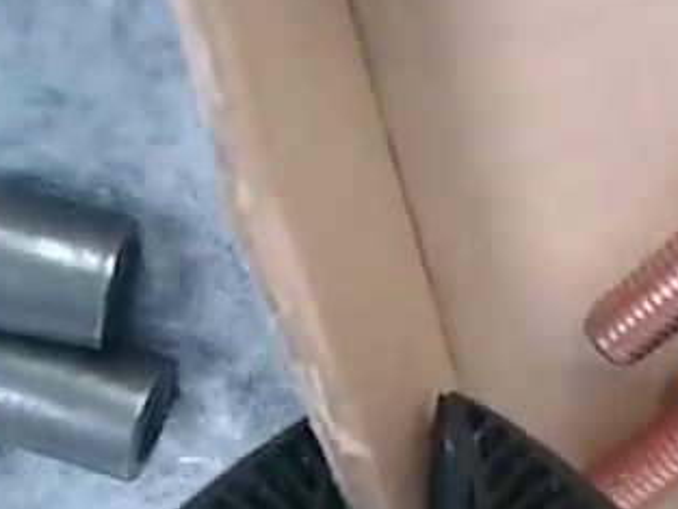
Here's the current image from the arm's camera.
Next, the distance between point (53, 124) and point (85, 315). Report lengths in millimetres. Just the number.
26
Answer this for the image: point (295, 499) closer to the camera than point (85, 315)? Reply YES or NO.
YES
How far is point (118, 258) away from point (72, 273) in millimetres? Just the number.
6
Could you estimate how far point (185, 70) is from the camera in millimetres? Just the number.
133
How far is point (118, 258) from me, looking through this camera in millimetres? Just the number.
135
